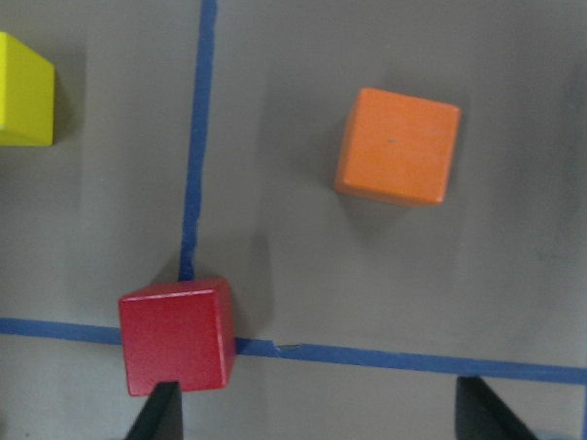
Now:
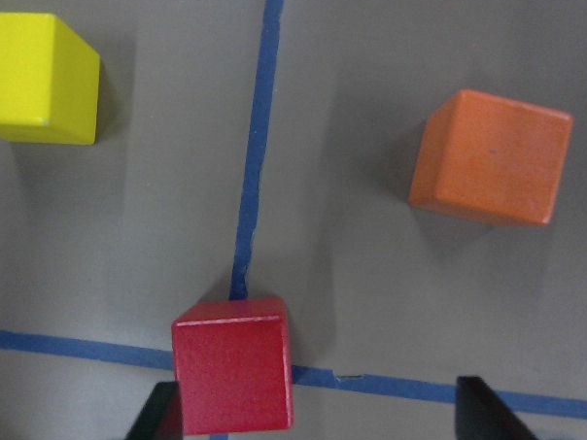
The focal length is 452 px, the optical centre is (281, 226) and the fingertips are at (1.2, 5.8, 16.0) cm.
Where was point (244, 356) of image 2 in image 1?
[183, 325]
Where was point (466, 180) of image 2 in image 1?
[368, 166]
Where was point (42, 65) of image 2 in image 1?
out of view
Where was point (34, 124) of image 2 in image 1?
out of view
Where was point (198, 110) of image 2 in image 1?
[144, 112]
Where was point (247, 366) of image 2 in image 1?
[185, 334]
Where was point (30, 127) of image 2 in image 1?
out of view
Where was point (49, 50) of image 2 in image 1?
[1, 64]
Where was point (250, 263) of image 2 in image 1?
[195, 248]
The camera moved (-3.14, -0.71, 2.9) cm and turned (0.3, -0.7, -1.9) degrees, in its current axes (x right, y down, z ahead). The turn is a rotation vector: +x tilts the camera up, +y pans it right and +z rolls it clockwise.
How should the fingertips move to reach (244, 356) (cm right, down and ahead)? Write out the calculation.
Match in image 1: (183, 325)
Lens distortion: small
Without the rotation = (183, 325) rotated by (-0.3, 0.7, 1.9) degrees = (185, 324)
Parallax in x = 185 - 244 = -59 px
Pixels from centre = 185 - 281 = -96 px
Depth = (focal length × move right - pixels from centre × move ahead) / parallax = (452 × (-3.14) - (-96) × 2.9) / (-59) = (-1419.28 - (-278.4)) / (-59) = -1140.88 / (-59) = 19.3 cm
Right of the camera = (x - centre x) × depth / focal length = (244 - 281) × 19.3 / 452 = -1.6 cm
Down from the camera = (y - centre y) × depth / focal length = (356 - 226) × 19.3 / 452 = 5.6 cm
From the fingertips = (right, down, depth) - fingertips = (-1.6, 5.6, 19.3) - (1.2, 5.8, 16.0) = (-2.8, -0.2, 3.3) cm
Between the fingers? no
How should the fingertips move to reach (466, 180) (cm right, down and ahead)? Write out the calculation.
Match in image 1: (368, 166)
Lens distortion: small
Without the rotation = (368, 166) rotated by (-0.3, 0.7, 1.9) degrees = (376, 171)
Parallax in x = 376 - 466 = -90 px
Pixels from centre = 376 - 281 = 95 px
Depth = (focal length × move right - pixels from centre × move ahead) / parallax = (452 × (-3.14) - 95 × 2.9) / (-90) = (-1419.28 - 275.5) / (-90) = -1694.78 / (-90) = 18.8 cm
Right of the camera = (x - centre x) × depth / focal length = (466 - 281) × 18.8 / 452 = 7.7 cm
Down from the camera = (y - centre y) × depth / focal length = (180 - 226) × 18.8 / 452 = -1.9 cm
From the fingertips = (right, down, depth) - fingertips = (7.7, -1.9, 18.8) - (1.2, 5.8, 16.0) = (6.5, -7.7, 2.8) cm
Between the fingers? no
